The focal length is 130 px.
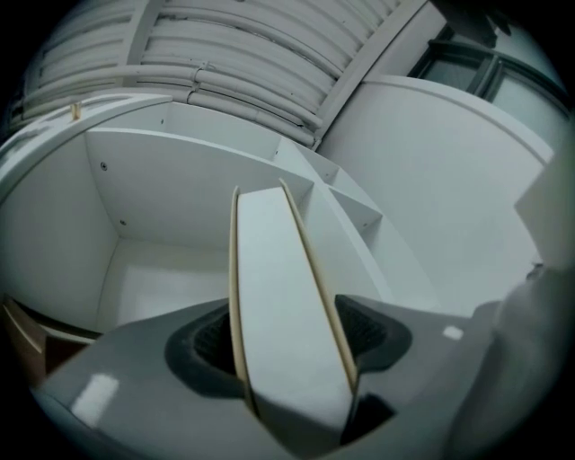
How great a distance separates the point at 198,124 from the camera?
31.4 centimetres

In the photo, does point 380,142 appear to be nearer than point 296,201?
No

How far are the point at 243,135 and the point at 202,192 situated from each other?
32.1cm

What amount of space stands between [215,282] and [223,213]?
0.150 meters

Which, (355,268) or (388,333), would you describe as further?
(355,268)

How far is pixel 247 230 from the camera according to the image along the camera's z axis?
0.088 meters

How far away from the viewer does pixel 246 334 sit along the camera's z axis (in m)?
0.050

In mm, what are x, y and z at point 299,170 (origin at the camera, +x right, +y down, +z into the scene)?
(21, -136, 298)

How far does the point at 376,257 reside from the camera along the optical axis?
14.86 inches

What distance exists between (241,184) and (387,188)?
801 millimetres

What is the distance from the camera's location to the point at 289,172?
0.215 meters

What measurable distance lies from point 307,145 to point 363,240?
3.324ft

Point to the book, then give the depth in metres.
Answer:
(280, 288), 0.065 metres

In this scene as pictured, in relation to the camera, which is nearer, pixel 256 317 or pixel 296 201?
pixel 256 317

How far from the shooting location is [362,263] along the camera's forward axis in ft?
0.468

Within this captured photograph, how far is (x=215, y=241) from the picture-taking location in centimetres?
28.7

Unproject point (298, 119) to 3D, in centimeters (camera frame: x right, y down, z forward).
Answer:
(8.6, -112.5, 117.1)

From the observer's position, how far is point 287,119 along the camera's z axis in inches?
45.28
